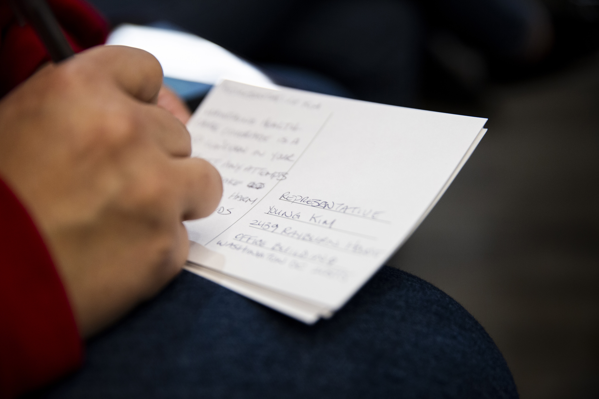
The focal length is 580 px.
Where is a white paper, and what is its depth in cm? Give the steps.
Location: (317, 189)
Edges: (188, 232), (483, 131)
Span in the image = √((483 − 188)² + (232 − 131)²) = 312 px
Physical span ≈ 12.3 cm
Distance = focal length × physical span ÷ span in the image = 580 × 12.3 ÷ 312 = 22.9 cm
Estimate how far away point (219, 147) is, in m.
0.274
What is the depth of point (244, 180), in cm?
25.2
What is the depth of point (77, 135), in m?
0.191
